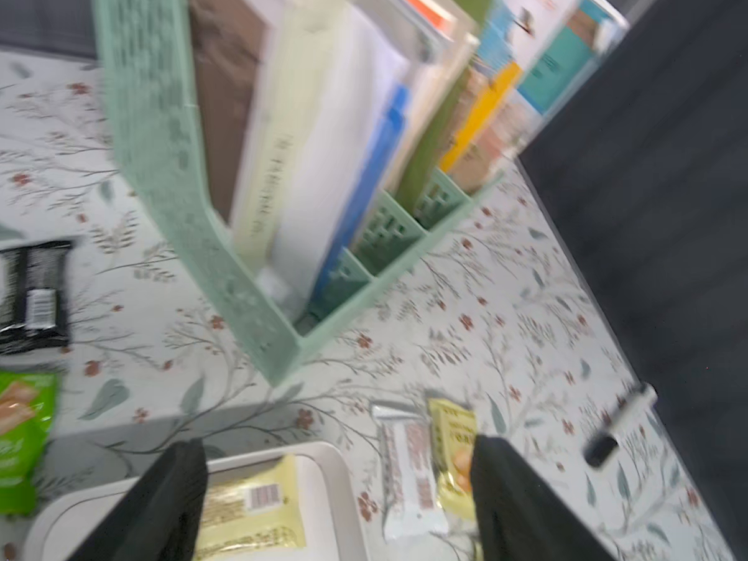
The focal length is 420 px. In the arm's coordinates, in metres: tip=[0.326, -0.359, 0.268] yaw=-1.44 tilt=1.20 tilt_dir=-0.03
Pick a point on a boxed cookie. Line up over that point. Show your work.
Boxed cookie: at (246, 509)
Where the gripper would land: (193, 550)
Error right in the picture ≈ 0.028 m
Error up in the picture ≈ 0.020 m
Picture right, in the arm's axes = (cos(yaw), sin(yaw)) = (cos(-1.44), sin(-1.44)) = (0.130, -0.991)
Picture up, in the arm's axes = (-sin(yaw), cos(yaw)) = (0.991, 0.130)
Move = error right * picture right + error up * picture up = 0.028 * (0.130, -0.991) + 0.020 * (0.991, 0.130) = (0.023, -0.025) m
Target = tip + move = (0.326, -0.359) + (0.023, -0.025) = (0.349, -0.384) m
Length of the move = sqrt(0.023^2 + (-0.025)^2) = 0.034 m
Lined up before the move (within 0.02 m)? 0.034 >= 0.02, so no
